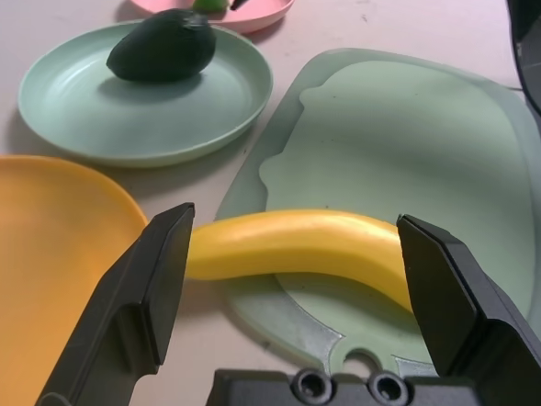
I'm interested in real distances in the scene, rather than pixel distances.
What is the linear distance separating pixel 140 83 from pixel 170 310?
0.867ft

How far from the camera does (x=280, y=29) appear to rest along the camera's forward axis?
1.320 feet

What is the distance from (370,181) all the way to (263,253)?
115 mm

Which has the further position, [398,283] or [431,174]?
[431,174]

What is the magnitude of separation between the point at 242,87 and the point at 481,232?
0.708 feet

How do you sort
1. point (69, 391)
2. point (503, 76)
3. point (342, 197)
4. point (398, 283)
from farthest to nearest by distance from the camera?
point (503, 76), point (342, 197), point (398, 283), point (69, 391)

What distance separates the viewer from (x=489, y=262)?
0.700ft

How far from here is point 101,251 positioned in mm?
196

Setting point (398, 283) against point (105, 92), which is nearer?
point (398, 283)

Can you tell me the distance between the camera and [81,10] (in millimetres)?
398

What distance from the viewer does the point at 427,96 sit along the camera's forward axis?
1.079ft

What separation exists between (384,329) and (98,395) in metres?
0.145

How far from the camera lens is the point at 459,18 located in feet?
1.483

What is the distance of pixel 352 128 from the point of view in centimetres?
29.4

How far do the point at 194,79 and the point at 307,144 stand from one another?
0.123 m

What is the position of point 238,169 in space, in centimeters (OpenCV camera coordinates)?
(-2.3, -2.4, 25.7)

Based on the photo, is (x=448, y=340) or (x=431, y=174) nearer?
(x=448, y=340)

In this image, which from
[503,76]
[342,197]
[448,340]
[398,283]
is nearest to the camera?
[448,340]

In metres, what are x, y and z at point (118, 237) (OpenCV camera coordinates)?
(-0.084, 0.019, 0.199)

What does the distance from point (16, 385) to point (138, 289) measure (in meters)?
0.126

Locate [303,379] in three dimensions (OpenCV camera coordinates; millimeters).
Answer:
(6, 30, 61)

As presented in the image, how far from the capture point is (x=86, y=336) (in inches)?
2.76

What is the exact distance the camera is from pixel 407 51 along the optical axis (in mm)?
388
